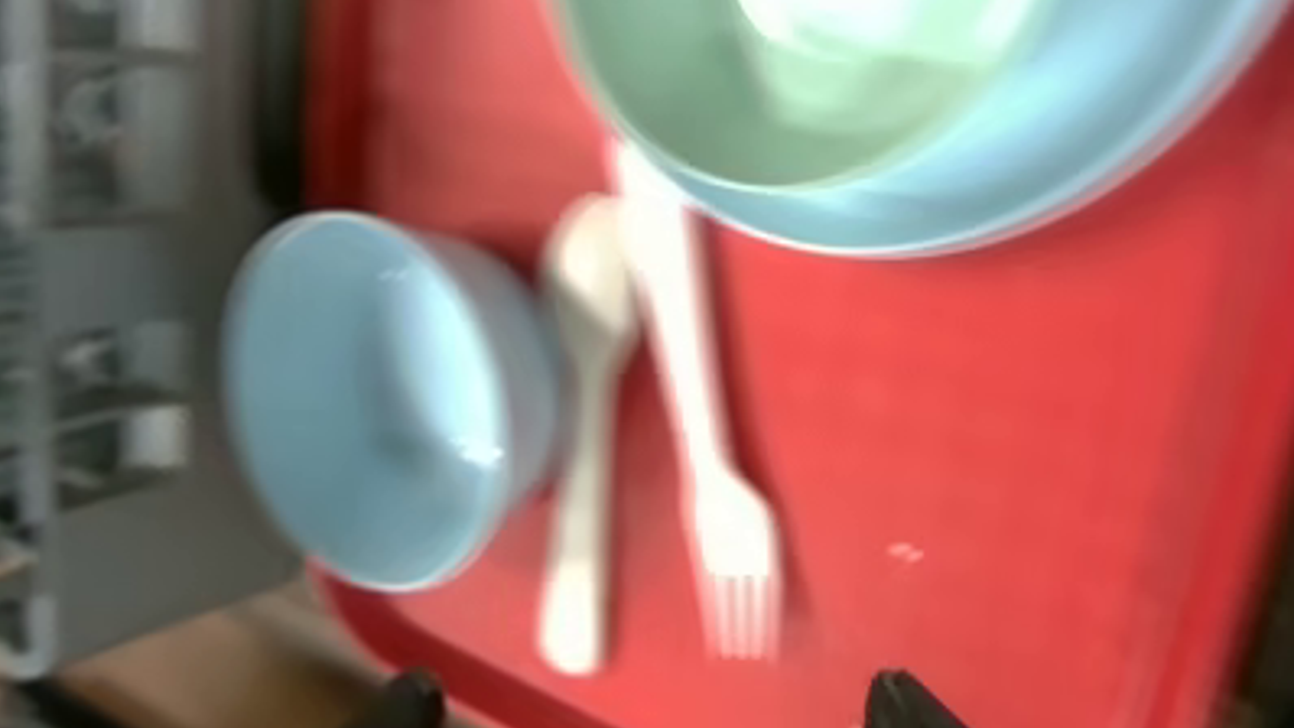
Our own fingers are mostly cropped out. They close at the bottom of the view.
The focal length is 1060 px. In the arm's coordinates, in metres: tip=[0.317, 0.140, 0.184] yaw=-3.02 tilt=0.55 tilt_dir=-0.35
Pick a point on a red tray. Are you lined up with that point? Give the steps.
Red tray: pixel (1022, 453)
Spot straight below the gripper: (1031, 349)
Gap right in the image: about 0.000 m
Gap up in the image: about -0.027 m
Image right, in the arm's axes = (cos(yaw), sin(yaw)) = (cos(-3.02), sin(-3.02)) = (-0.993, -0.121)
Image up, in the arm's axes = (-sin(yaw), cos(yaw)) = (0.121, -0.993)
Move = gap right * image right + gap up * image up = 0.000 * (-0.993, -0.121) + (-0.027) * (0.121, -0.993) = (-0.003, 0.027) m
Goal = tip + move = (0.317, 0.140) + (-0.003, 0.027) = (0.314, 0.167) m
Distance to move = sqrt((-0.003)^2 + 0.027^2) = 0.027 m
Lined up (within 0.02 m)? 0.027 >= 0.02, so no
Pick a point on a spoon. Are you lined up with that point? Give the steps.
Spoon: pixel (586, 274)
Spot straight below the gripper: (1031, 349)
Gap right in the image: about -0.130 m
Gap up in the image: about 0.010 m
Image right, in the arm's axes = (cos(yaw), sin(yaw)) = (cos(-3.02), sin(-3.02)) = (-0.993, -0.121)
Image up, in the arm's axes = (-sin(yaw), cos(yaw)) = (0.121, -0.993)
Move = gap right * image right + gap up * image up = -0.130 * (-0.993, -0.121) + 0.010 * (0.121, -0.993) = (0.130, 0.006) m
Goal = tip + move = (0.317, 0.140) + (0.130, 0.006) = (0.447, 0.146) m
Distance to move = sqrt(0.130^2 + 0.006^2) = 0.130 m
Lined up (within 0.02 m)? 0.130 >= 0.02, so no
